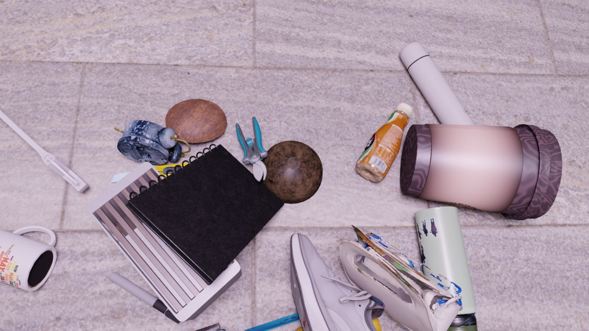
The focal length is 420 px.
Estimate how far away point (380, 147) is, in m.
0.78
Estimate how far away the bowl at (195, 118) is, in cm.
79.1
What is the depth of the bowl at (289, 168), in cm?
77.5
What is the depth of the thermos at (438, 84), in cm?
85.8
